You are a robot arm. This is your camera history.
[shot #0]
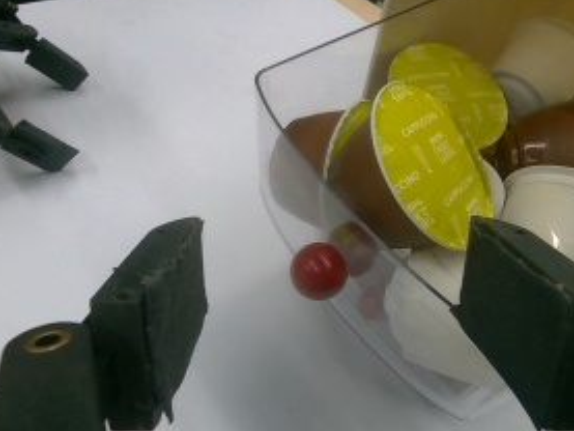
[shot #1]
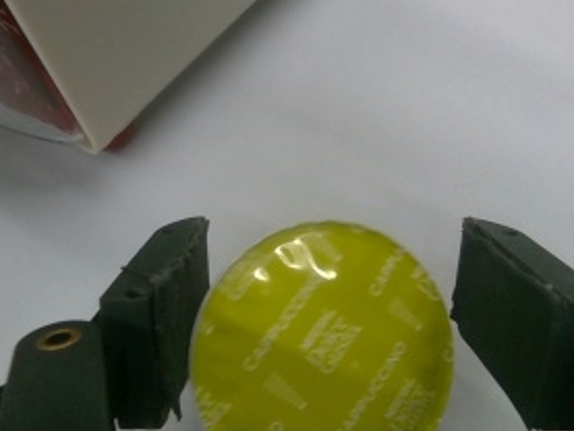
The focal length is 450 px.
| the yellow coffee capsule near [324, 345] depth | 7.3 cm |
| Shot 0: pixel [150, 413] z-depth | 7.2 cm |
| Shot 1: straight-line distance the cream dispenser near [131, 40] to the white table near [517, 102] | 13.2 cm |
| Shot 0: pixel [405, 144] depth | 16.4 cm |
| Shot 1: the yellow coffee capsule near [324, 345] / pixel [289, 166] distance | 8.4 cm |
